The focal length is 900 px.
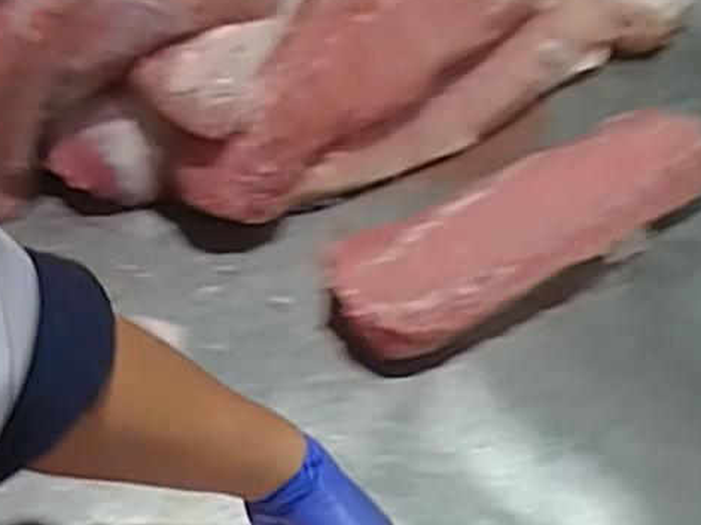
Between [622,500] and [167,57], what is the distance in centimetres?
50.2

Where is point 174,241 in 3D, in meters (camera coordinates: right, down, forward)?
(-0.160, -0.019, 0.813)

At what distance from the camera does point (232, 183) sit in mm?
764

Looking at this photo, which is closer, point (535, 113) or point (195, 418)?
point (195, 418)

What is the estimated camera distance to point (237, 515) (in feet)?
2.12

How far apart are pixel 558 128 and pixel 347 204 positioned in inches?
10.10

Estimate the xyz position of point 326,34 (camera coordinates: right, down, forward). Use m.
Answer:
(-0.021, -0.203, 0.800)

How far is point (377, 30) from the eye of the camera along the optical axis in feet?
2.71

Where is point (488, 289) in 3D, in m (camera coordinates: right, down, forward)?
(0.112, 0.022, 0.735)

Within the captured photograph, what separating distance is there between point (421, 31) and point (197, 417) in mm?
499

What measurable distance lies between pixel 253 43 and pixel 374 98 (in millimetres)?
127

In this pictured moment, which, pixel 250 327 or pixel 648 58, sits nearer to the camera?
pixel 250 327

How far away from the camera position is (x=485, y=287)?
734mm

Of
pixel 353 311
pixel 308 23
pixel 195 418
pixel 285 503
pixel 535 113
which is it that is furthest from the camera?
pixel 535 113

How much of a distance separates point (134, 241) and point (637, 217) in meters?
0.46

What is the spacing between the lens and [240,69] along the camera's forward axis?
29.45 inches

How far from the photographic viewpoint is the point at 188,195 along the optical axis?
2.523 feet

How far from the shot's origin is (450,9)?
855mm

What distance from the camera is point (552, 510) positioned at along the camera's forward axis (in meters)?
0.67

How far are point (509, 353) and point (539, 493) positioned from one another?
0.13 m

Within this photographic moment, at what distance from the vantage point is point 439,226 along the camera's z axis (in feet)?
2.51

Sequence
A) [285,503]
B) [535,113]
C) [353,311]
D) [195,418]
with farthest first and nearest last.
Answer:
[535,113] → [353,311] → [285,503] → [195,418]

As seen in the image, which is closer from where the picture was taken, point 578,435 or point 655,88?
point 578,435
